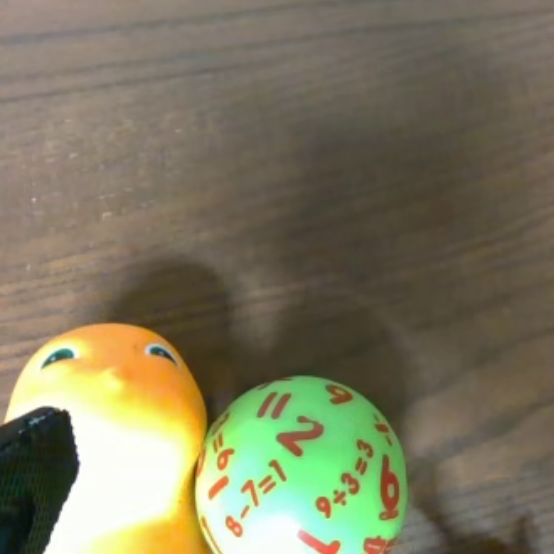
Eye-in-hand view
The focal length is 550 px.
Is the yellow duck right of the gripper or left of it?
left
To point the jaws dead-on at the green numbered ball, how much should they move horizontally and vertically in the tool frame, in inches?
0.2 inches to the left, 1.6 inches down
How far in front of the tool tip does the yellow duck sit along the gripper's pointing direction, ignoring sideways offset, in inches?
2.2 inches
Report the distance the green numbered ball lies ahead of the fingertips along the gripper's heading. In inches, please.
1.6 inches
